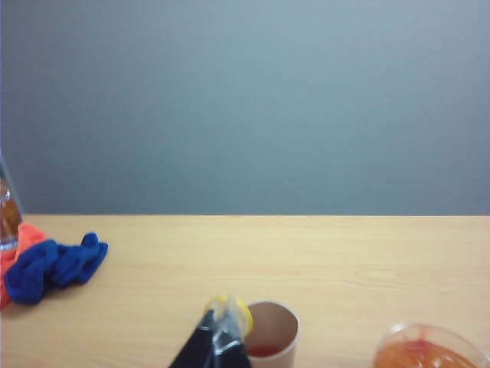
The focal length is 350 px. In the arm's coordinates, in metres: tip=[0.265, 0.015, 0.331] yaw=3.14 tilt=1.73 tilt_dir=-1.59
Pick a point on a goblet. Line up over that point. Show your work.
Goblet: at (429, 356)
Where the gripper would land: below the picture
Error right in the picture ~ 0.105 m
Error up in the picture ~ 0.086 m
Picture right, in the arm's axes = (cos(yaw), sin(yaw)) = (cos(3.14), sin(3.14)) = (-1.000, 0.002)
Picture up, in the arm's axes = (-sin(yaw), cos(yaw)) = (-0.002, -1.000)
Move = error right * picture right + error up * picture up = 0.105 * (-1.000, 0.002) + 0.086 * (-0.002, -1.000) = (-0.105, -0.086) m
Target = tip + move = (0.265, 0.015) + (-0.105, -0.086) = (0.160, -0.071) m
Distance to move = sqrt((-0.105)**2 + (-0.086)**2) = 0.136 m
Lined up to begin with (within 0.02 m)? 0.136 >= 0.02, so no
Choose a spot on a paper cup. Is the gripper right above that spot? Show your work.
Paper cup: at (277, 337)
Where the gripper would land: below the picture
Error right in the picture ~ 0.016 m
Error up in the picture ~ 0.234 m
Picture right, in the arm's axes = (cos(yaw), sin(yaw)) = (cos(3.14), sin(3.14)) = (-1.000, 0.002)
Picture up, in the arm's axes = (-sin(yaw), cos(yaw)) = (-0.002, -1.000)
Move = error right * picture right + error up * picture up = 0.016 * (-1.000, 0.002) + 0.234 * (-0.002, -1.000) = (-0.016, -0.234) m
Target = tip + move = (0.265, 0.015) + (-0.016, -0.234) = (0.249, -0.219) m
Distance to move = sqrt((-0.016)**2 + (-0.234)**2) = 0.235 m
Lined up (within 0.02 m)? 0.235 >= 0.02, so no
